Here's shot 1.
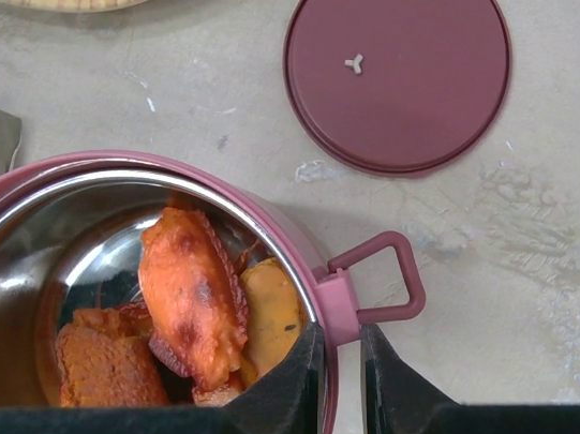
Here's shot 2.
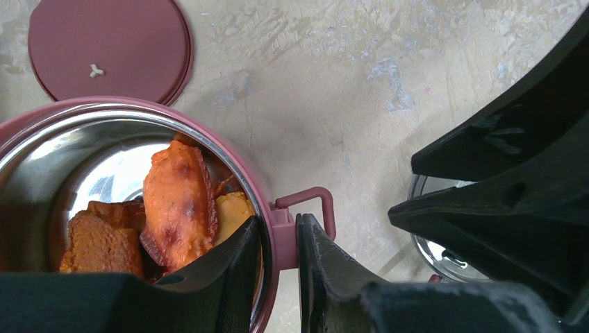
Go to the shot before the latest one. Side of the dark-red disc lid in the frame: right.
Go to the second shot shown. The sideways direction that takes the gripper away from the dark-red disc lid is right.
